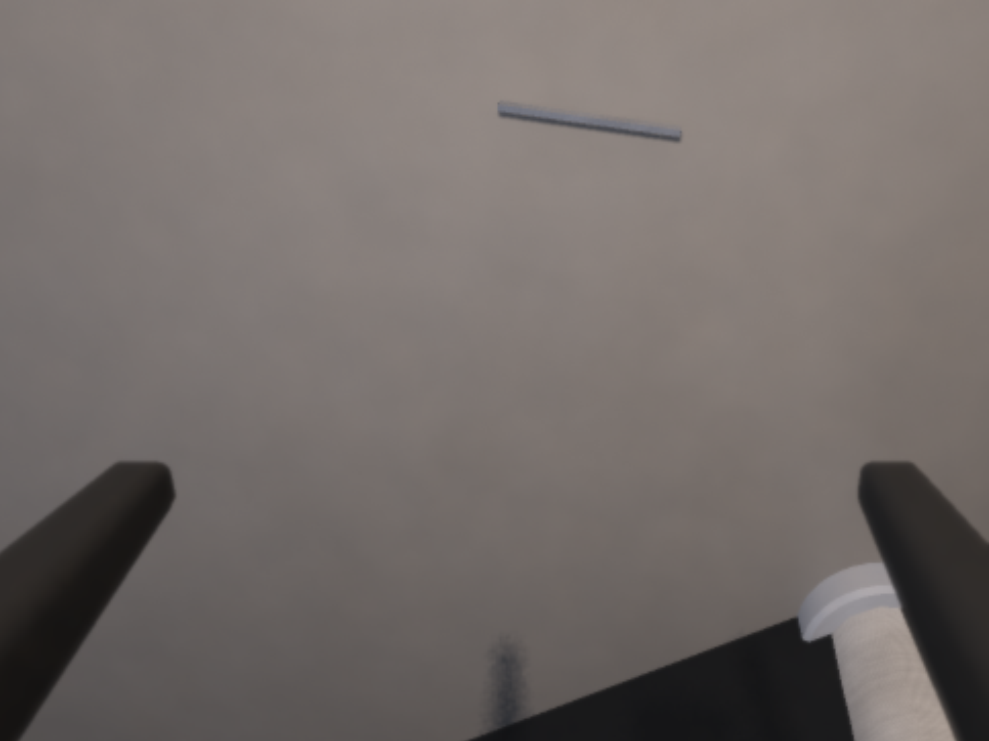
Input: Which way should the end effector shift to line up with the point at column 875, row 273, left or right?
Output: I'd say right.
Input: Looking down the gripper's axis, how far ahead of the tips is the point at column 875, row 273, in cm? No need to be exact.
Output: The point at column 875, row 273 is 29 centimeters ahead.
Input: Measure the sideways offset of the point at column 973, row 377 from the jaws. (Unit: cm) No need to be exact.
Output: From here, 20 centimeters right.
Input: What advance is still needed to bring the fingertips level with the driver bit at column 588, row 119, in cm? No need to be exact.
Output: I'd say 29 centimeters.
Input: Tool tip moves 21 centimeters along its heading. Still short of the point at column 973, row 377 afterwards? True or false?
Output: True
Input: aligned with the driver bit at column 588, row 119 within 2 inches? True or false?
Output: True
